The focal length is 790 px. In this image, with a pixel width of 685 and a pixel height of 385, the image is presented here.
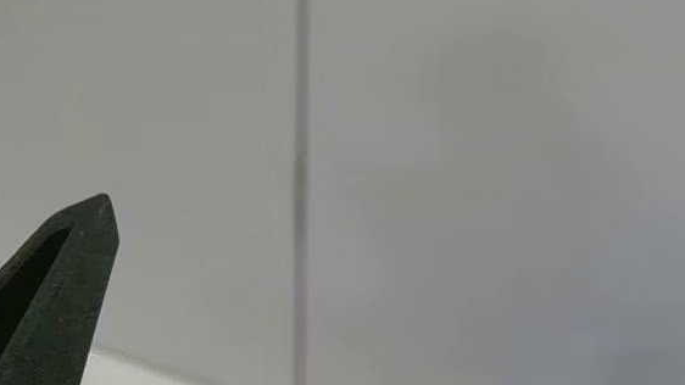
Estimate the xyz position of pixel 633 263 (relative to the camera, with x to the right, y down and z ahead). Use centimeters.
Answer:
(13.7, 3.4, 37.1)

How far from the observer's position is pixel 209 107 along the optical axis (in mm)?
414

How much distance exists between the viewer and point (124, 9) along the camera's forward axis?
401mm

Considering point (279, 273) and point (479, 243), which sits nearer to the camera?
point (479, 243)

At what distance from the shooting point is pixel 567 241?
1.237ft

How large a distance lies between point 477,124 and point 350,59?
0.214 feet

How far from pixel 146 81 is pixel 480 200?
18.4 centimetres

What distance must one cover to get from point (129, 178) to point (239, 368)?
5.92 inches

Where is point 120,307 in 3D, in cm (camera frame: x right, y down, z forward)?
(-15.3, 8.0, 54.0)

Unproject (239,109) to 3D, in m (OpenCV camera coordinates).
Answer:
(-0.052, -0.042, 0.407)

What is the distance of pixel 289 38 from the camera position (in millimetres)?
374

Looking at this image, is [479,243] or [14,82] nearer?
[479,243]

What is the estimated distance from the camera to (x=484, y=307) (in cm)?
41.9

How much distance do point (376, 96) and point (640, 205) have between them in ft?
0.424

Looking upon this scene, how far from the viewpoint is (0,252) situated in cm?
55.6

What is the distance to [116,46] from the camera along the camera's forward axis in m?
0.416

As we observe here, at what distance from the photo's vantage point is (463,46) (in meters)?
0.344

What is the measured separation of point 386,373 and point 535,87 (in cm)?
21.0

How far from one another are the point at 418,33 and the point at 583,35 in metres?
0.069

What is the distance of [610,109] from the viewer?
0.335 meters
